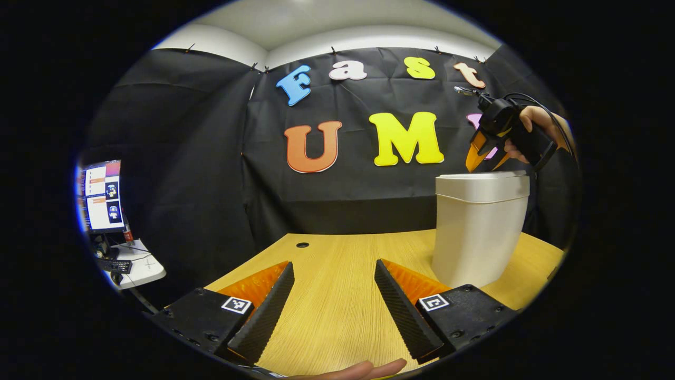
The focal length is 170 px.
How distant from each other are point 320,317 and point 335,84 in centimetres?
107.5

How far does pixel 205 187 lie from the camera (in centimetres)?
60.3

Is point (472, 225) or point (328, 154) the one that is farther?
point (328, 154)

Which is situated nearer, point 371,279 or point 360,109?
point 371,279

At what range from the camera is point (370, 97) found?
2.273 feet

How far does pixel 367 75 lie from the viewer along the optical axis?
0.693 m

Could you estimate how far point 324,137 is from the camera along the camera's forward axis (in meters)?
0.758

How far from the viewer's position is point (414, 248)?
491 millimetres

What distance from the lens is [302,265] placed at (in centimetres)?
43.7

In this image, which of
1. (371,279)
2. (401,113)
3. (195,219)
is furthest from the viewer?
(401,113)

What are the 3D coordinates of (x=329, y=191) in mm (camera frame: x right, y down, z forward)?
(-23, -20, 722)

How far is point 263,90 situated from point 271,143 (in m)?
0.454

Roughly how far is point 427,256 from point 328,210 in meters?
0.450

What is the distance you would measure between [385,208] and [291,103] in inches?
31.20

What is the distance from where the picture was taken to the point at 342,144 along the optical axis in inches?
28.91

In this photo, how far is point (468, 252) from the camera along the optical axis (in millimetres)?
199

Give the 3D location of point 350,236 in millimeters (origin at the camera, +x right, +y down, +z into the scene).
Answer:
(64, 188, 667)

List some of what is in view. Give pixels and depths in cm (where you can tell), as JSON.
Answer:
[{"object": "lit monitor", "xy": [100, 197]}, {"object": "white garbage bin", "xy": [477, 227], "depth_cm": 18.6}, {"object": "wooden desk", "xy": [337, 295], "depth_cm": 29.8}]
